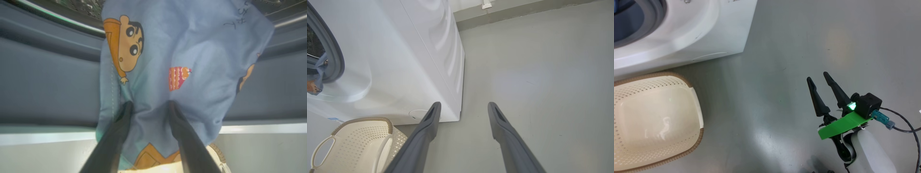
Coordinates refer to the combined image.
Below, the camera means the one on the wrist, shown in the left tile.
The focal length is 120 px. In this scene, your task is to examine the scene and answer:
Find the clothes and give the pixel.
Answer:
[192, 47]

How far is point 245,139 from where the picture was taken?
1.270 ft

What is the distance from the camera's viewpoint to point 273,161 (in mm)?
373

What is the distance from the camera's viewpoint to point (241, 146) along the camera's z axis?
38.4cm

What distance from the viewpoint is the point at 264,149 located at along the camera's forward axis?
0.380 metres

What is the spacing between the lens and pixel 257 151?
1.245 feet

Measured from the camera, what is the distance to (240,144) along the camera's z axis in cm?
38.5
